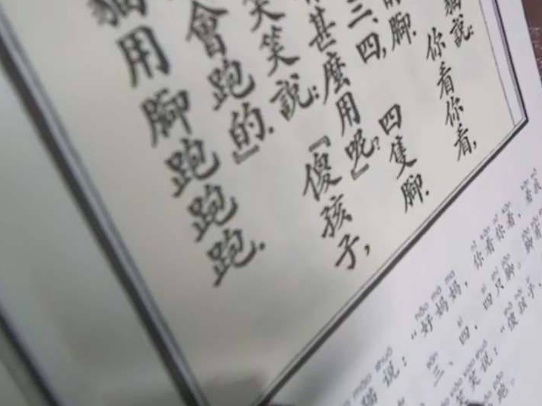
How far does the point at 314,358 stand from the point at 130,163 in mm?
53

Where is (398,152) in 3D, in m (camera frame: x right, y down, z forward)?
(0.032, -0.012, 0.124)

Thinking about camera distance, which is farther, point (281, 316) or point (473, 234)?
point (473, 234)

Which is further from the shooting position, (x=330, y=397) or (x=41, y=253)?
(x=330, y=397)

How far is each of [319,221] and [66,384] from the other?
0.167 ft

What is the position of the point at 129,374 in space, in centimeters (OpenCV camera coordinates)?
(-2.1, 2.4, 9.0)

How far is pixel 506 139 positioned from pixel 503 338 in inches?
2.29

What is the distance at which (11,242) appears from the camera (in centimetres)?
7.9

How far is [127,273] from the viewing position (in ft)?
0.29

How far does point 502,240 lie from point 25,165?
130 millimetres

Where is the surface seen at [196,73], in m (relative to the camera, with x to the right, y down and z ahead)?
(-0.012, -0.022, 0.092)

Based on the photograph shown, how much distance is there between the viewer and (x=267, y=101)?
101mm

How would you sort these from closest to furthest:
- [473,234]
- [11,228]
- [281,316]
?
[11,228]
[281,316]
[473,234]

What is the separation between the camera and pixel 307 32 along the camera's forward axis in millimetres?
106

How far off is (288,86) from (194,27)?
22 millimetres

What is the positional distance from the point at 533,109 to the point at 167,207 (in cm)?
13.2

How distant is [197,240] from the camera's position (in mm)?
95

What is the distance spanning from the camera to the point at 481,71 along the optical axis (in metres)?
0.14

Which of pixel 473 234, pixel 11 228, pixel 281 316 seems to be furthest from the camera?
pixel 473 234

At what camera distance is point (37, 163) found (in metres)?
0.08

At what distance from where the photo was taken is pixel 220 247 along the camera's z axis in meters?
0.10

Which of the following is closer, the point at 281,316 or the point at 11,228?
the point at 11,228

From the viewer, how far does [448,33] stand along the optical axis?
0.439ft
